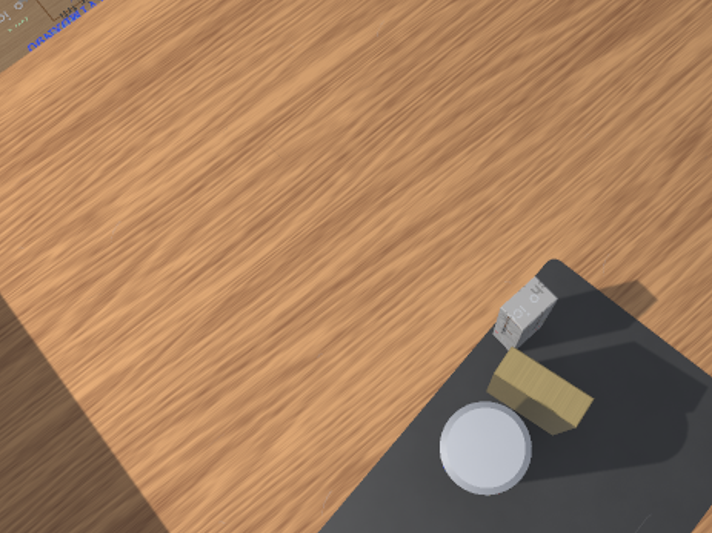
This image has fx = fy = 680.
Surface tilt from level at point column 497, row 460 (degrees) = 0
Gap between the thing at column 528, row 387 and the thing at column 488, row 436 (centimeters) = 1.6
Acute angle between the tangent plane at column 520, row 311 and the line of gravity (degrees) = 89
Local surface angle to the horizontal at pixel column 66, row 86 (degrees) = 0
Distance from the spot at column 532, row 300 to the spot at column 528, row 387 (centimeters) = 6.1
